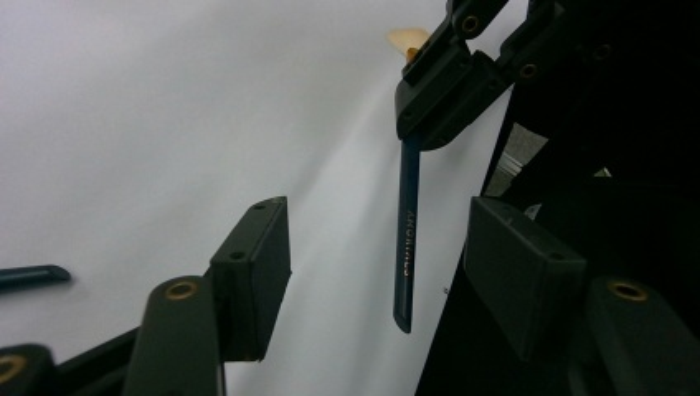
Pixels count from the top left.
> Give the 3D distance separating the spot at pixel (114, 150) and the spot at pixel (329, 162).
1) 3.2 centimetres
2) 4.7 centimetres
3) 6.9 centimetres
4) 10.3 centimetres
4
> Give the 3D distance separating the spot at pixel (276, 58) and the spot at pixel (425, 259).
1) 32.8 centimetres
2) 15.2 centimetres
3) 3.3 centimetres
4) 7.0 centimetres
2
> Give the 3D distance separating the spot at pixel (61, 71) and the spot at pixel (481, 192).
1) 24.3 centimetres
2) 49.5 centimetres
1
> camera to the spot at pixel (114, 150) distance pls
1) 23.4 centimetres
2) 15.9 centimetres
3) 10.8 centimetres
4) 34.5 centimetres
2
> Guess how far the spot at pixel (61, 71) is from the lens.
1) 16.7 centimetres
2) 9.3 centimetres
1
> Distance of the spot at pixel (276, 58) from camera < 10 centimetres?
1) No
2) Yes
1
